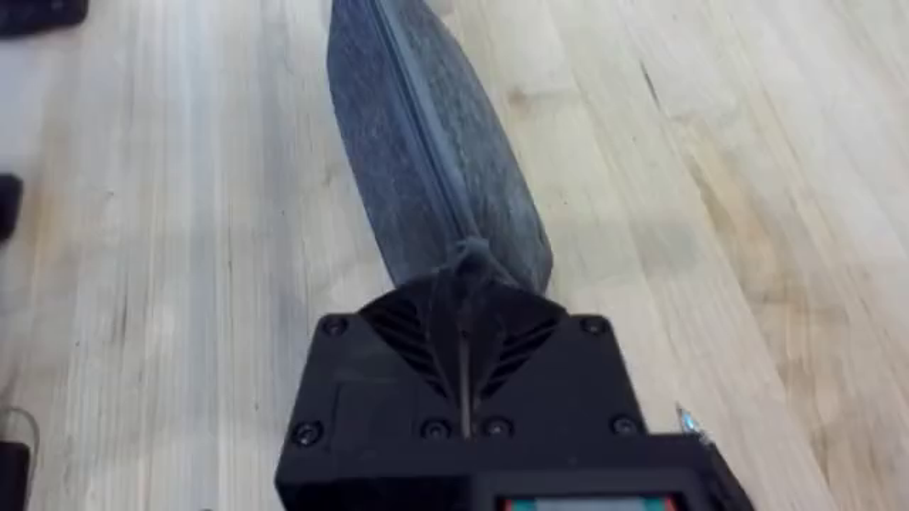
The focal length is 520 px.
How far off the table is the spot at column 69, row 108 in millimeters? Approx. 0 mm.
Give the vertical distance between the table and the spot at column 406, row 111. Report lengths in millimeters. Approx. 86 mm.
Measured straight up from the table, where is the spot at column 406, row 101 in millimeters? Approx. 88 mm.
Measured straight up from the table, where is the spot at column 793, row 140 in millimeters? Approx. 0 mm.
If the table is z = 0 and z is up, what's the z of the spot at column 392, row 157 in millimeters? Approx. 68 mm.
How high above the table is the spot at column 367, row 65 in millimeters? Approx. 75 mm.
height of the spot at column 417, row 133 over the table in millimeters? Approx. 86 mm.
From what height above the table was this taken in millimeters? Approx. 272 mm.
